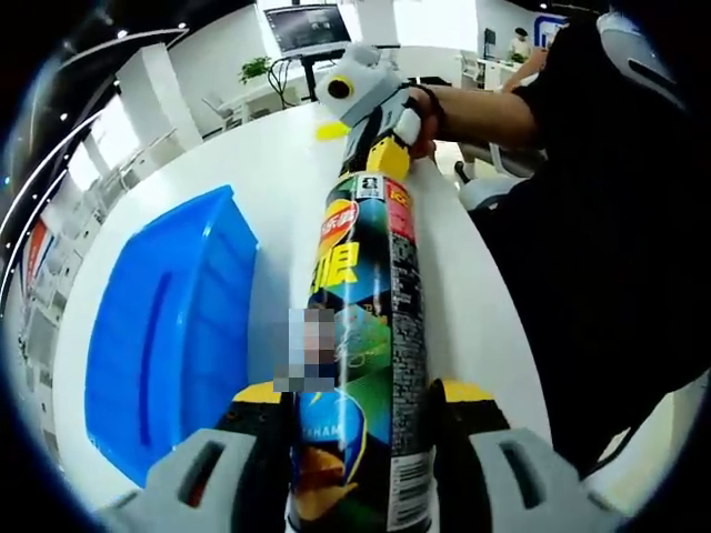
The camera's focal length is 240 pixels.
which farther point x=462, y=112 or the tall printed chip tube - Point x=462, y=112.
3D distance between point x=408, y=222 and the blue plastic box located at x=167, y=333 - 0.252 m.
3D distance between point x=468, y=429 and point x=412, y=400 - 0.024 m.
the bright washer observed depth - Not in this picture.
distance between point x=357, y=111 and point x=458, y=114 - 0.134 m.
